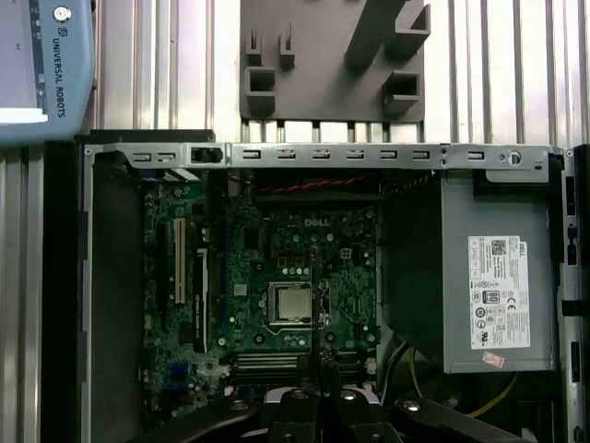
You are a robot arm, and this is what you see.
What distance separates point (551, 136) from point (152, 230)? Use cm. Don't use digits.
Forty-six centimetres.
Camera distance of point (532, 339)? Use cm. Don't use digits.
Twenty-five centimetres.
Checking: how far is point (152, 230) from my camera right now? Use cm. Don't use digits.
Thirty-eight centimetres.
the camera and point (299, 299) less than 20 centimetres apart? (Y/N)
N.
I'm trying to figure out if point (456, 402) or point (273, 147) is closer to the camera. Which?
Point (273, 147).
Does point (551, 136) sit beyond the 20 centimetres mark from the camera? (Y/N)
Y.
